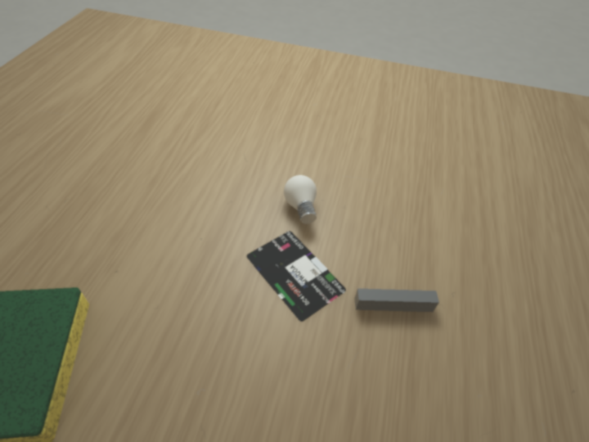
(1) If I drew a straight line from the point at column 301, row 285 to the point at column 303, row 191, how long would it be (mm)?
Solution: ~95 millimetres
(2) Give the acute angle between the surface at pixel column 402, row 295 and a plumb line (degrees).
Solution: ~90 deg
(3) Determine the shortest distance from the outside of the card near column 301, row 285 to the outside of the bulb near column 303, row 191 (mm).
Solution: ~14 millimetres
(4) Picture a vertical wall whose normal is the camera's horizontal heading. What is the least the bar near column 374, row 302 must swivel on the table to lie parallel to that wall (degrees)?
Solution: ~0 deg
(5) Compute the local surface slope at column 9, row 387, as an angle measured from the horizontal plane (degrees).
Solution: ~0 deg
